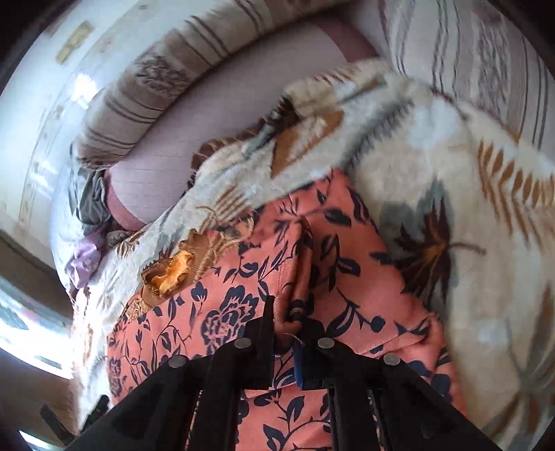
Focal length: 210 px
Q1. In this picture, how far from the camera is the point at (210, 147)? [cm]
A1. 36.1 centimeters

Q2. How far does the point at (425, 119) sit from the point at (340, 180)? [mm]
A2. 162 millimeters

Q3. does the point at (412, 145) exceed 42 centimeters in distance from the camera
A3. no

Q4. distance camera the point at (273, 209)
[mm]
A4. 231 millimeters

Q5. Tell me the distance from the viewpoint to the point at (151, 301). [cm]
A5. 26.6 centimeters

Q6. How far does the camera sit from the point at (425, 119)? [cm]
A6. 19.8 centimeters

